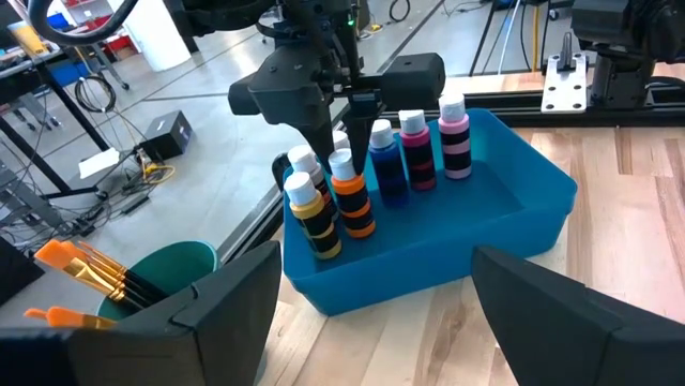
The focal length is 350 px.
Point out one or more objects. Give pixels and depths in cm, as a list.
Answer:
- blue tray [450,252]: 28.9 cm

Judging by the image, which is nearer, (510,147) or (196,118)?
(510,147)

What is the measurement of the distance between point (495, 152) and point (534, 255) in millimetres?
138

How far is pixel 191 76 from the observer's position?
184.79 inches

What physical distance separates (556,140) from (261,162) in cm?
217.0

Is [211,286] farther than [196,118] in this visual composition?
No

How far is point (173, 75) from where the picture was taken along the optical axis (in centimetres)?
493.5

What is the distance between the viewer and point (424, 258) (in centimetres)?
28.9

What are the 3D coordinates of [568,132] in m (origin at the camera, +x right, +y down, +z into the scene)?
(0.283, -0.081, 0.436)

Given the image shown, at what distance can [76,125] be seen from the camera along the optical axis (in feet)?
13.35

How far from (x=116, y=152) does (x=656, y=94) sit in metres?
3.34

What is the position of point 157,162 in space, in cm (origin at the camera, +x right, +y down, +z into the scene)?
(-155.1, -27.9, 284.9)

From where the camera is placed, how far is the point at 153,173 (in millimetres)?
2742

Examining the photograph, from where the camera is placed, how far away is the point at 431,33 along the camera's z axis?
360.4 centimetres

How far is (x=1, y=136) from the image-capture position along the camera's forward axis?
98.73 inches

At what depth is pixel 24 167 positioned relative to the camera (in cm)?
238.4

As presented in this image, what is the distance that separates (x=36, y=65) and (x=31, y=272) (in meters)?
1.38

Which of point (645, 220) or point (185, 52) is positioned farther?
point (185, 52)
